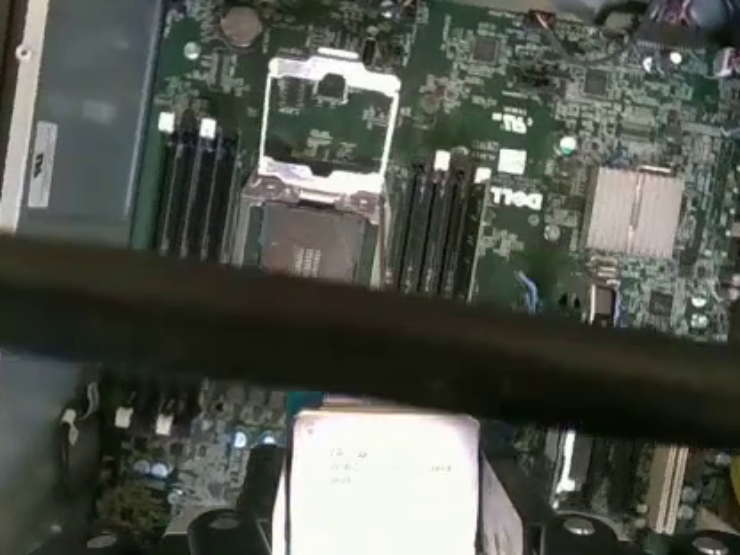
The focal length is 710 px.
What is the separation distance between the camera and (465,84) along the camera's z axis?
0.36 metres

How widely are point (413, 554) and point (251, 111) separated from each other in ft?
0.75

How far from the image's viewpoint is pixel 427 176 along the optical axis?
0.35 meters

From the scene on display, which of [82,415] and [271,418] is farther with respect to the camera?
[271,418]

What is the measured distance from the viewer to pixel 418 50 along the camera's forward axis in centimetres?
35.6

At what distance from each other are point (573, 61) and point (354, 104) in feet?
0.37

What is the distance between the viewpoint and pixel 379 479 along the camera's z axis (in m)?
0.22

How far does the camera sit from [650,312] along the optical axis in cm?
37.0

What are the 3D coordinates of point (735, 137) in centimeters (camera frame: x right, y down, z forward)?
(18.7, -7.2, 36.8)

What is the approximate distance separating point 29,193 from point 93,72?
7.4 centimetres

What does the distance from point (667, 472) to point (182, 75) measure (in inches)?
12.43

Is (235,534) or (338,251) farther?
(338,251)

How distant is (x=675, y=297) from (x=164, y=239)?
0.26 m

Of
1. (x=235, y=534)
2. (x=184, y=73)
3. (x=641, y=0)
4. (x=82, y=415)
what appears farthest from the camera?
(x=641, y=0)

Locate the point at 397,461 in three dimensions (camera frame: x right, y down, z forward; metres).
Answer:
(0.008, 0.056, 0.217)

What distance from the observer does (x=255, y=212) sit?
353 millimetres

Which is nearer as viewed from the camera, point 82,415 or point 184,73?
point 82,415

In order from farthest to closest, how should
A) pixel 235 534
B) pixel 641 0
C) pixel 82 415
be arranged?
1. pixel 641 0
2. pixel 82 415
3. pixel 235 534

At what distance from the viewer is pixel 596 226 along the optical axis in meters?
0.36

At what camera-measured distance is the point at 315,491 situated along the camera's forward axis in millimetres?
216

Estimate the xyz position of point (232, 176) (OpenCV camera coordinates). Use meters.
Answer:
(-0.070, -0.051, 0.352)

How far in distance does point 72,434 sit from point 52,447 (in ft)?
0.04

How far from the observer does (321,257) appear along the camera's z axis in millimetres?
356
